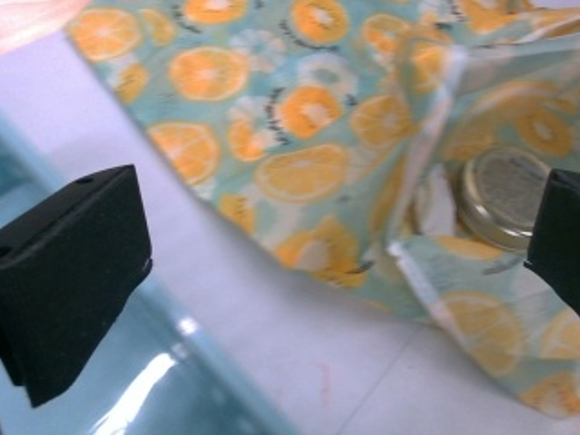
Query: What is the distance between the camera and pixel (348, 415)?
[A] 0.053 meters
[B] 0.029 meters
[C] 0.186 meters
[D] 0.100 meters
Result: C
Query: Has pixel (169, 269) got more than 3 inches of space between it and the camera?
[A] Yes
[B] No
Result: A
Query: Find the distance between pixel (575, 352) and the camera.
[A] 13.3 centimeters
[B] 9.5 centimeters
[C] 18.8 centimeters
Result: C
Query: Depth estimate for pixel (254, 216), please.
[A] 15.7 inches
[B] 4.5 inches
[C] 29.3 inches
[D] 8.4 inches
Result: D
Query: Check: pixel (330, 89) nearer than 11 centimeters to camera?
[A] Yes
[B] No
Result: B
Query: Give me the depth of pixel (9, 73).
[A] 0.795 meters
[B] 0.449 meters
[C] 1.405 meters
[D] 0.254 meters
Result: D
